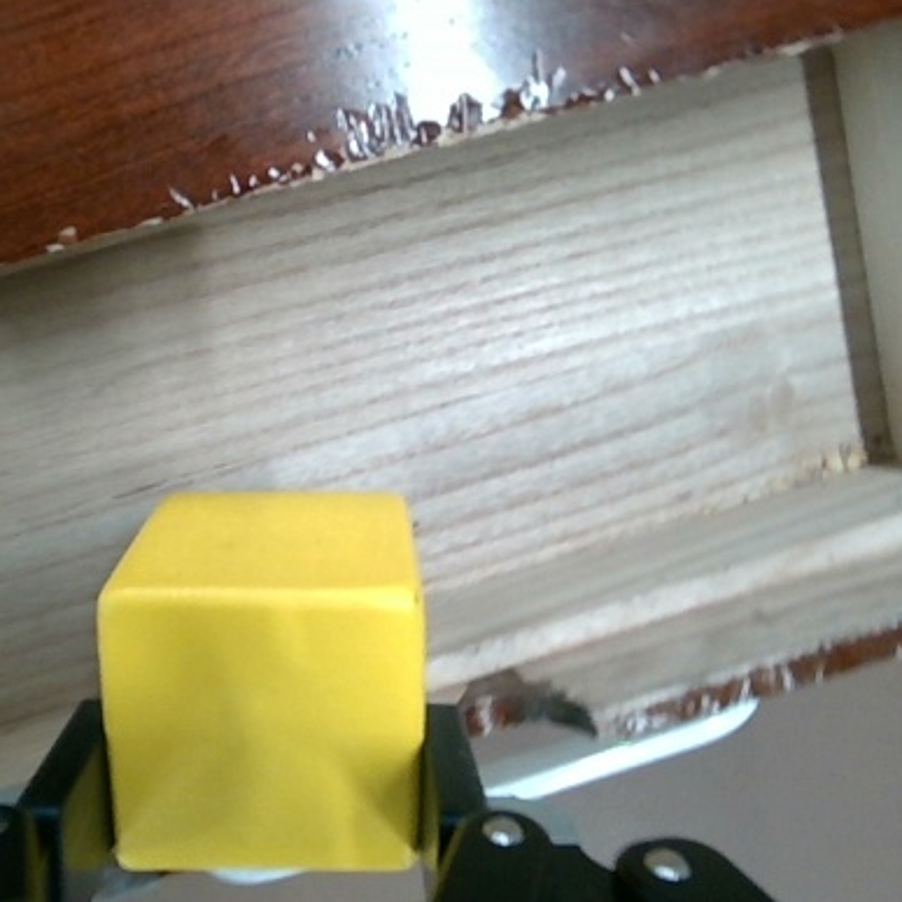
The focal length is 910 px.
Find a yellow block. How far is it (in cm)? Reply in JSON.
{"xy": [257, 679], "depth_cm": 13.9}
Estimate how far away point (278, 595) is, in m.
0.139
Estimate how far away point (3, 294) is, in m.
0.245
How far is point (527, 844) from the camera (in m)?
0.112
